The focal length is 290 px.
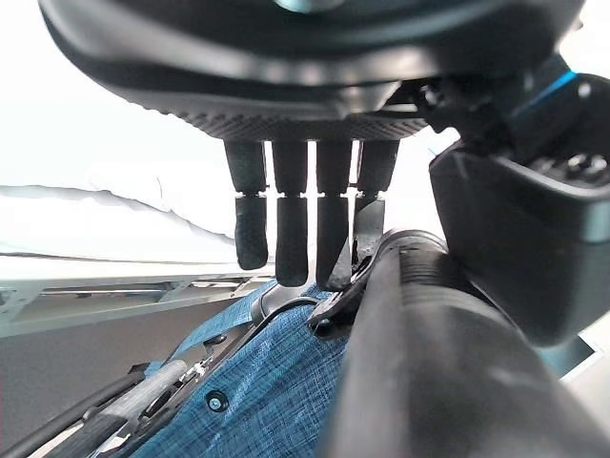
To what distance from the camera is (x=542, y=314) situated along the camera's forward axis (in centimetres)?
6.2

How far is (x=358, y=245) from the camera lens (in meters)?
0.115

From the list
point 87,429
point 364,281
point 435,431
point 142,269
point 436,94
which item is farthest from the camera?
point 142,269

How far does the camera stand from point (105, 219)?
0.276 meters

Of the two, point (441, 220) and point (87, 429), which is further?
point (87, 429)

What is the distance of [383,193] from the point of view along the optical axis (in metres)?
0.111

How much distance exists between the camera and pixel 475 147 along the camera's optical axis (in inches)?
2.38

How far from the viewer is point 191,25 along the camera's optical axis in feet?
0.150

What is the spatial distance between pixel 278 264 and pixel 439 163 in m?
0.074

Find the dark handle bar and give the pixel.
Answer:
(429, 363)

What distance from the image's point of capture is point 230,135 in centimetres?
8.1

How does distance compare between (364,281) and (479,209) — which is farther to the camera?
(364,281)

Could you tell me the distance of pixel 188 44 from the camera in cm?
4.8

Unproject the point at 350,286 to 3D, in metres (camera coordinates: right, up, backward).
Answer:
(0.012, -0.018, -0.108)

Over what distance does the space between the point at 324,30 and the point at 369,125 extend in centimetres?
3.4

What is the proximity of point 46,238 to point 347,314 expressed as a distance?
260 millimetres

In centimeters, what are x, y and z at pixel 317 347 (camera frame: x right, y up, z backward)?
(0.0, -5.1, -13.6)

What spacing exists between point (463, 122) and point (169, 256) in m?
0.338
